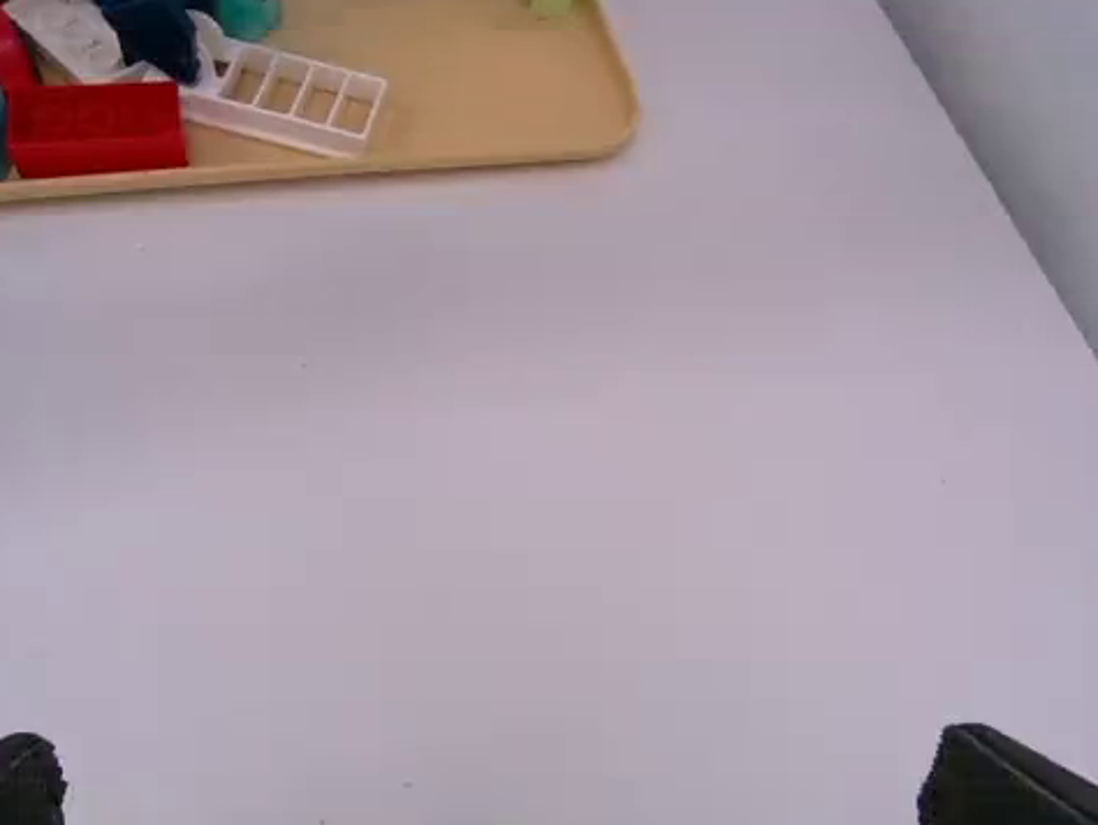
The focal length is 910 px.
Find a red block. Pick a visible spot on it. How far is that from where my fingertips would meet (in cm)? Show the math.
Where the fingertips would meet: pixel (500, 782), depth ≈ 9.5 cm
Red block: pixel (100, 130), depth ≈ 34.9 cm
Ahead = object depth − fingertip depth = 34.9 − 9.5 = 25.4 cm
Right of the fingertips ≈ -15.3 cm
Down from the fingertips ≈ -15.8 cm
Total distance = √(ahead² + right² + down²) = √(25.4² + (-15.3)² + (-15.8)²) = 33.6 cm
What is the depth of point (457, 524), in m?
0.324
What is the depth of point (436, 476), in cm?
33.1
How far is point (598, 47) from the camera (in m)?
0.449
